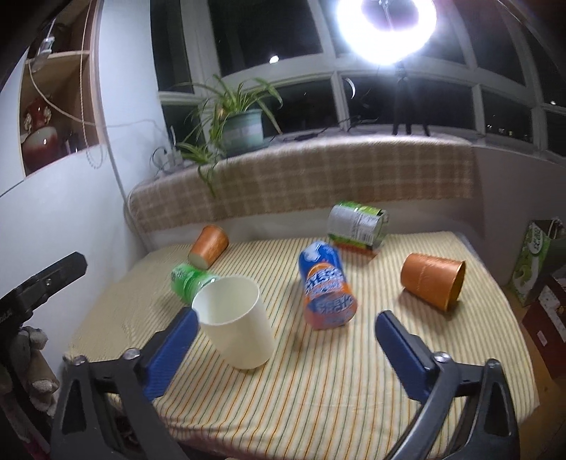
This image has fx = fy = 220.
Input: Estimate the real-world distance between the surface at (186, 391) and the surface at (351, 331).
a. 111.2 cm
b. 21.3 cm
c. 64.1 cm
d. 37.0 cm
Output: b. 21.3 cm
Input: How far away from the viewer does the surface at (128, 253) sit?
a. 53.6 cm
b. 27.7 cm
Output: a. 53.6 cm
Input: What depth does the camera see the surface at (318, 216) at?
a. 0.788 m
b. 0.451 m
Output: b. 0.451 m
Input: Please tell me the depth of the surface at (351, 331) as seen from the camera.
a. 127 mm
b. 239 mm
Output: b. 239 mm
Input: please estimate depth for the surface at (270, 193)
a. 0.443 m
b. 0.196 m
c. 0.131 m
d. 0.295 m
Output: a. 0.443 m
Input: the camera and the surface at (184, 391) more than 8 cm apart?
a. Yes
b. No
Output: a. Yes
